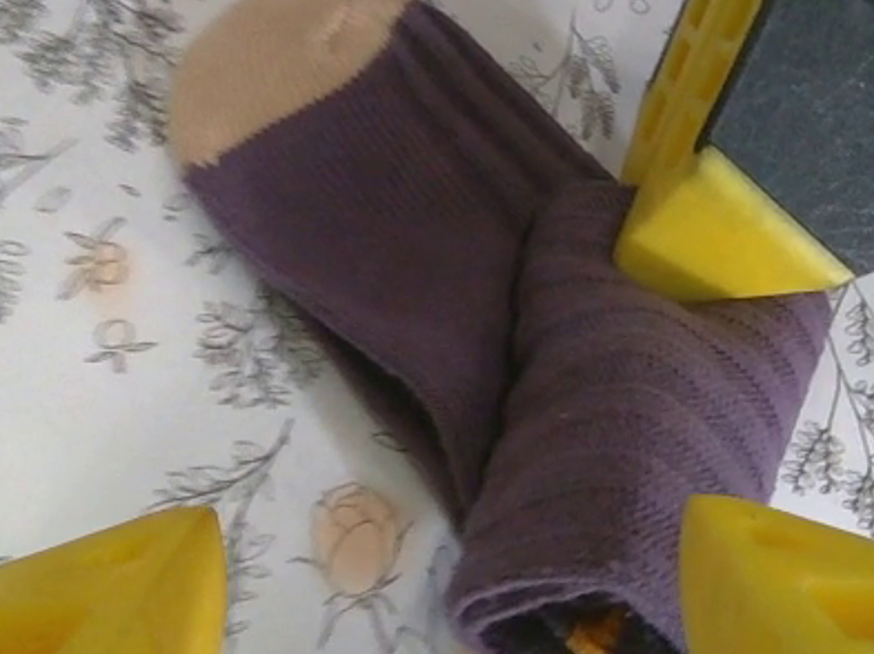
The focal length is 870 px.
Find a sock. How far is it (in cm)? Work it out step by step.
Pixel: (648, 403)
Opposite edges: (503, 409), (766, 499)
Size in pixels = sqrt((766 - 503)^2 + (499 - 409)^2) = 278 px
True size: about 4.5 cm
Distance = focal length * true size / size in pixels = 870 * 4.5 / 278 = 14.1 cm
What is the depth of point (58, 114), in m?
0.18
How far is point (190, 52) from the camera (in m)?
0.19
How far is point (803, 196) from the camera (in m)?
0.14
